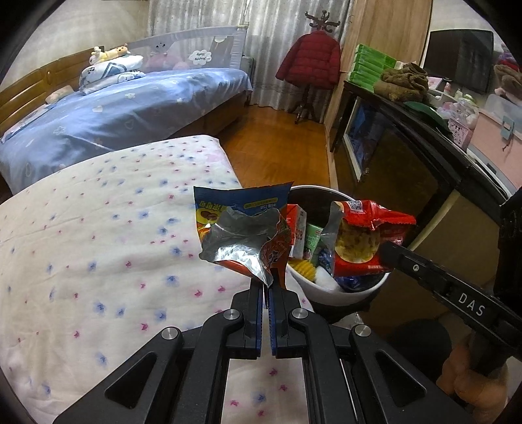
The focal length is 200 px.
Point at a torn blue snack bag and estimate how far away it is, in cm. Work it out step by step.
Location: (243, 230)
Endpoints: (199, 238), (290, 234)
Size in the image = √((290 − 199)² + (238 − 234)²) = 91 px
Actual size ≈ 5.5 cm
Depth = focal length × actual size / size in the image = 200 × 5.5 / 91 = 12.1 cm
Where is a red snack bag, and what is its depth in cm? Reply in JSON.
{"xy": [358, 225], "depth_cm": 15.0}
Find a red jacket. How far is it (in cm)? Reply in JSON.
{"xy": [312, 61], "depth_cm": 148.9}
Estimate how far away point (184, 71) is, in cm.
111.8
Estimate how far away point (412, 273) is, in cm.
11.6
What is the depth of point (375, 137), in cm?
62.5
